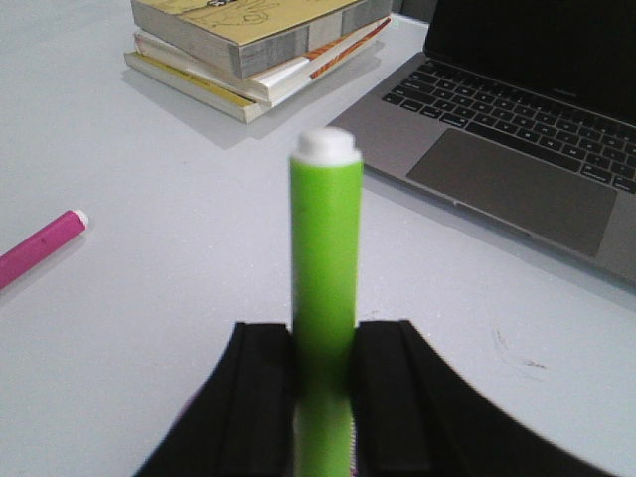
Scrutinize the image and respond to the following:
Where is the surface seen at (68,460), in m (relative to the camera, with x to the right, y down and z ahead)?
(-0.111, 0.105, 0.221)

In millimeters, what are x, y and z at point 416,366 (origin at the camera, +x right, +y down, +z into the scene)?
(20, 27, 95)

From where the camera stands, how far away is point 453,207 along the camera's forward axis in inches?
14.16

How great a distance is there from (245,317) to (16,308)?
127 mm

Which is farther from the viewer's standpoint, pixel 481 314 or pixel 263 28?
pixel 263 28

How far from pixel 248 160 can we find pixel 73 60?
23.3 centimetres

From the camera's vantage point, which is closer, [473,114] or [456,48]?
[473,114]

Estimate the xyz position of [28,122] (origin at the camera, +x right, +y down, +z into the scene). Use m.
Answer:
(-0.233, -0.085, 0.401)

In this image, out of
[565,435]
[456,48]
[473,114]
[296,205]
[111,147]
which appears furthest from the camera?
[456,48]

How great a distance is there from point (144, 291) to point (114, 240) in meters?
0.049

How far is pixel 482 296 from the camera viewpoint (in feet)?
0.995

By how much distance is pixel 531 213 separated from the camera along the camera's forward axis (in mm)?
348

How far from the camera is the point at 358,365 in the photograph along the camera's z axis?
101 millimetres

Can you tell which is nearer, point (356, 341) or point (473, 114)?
point (356, 341)

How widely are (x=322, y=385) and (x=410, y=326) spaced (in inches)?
0.93

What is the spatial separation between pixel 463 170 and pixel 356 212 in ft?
0.997

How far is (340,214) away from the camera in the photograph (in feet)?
0.304

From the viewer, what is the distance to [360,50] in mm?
520

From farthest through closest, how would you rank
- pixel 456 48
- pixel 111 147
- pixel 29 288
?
pixel 456 48
pixel 111 147
pixel 29 288

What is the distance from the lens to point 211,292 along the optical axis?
0.957ft

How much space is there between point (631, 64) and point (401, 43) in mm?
228

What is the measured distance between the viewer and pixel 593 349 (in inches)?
11.08

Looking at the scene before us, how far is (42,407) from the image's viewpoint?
0.237 meters
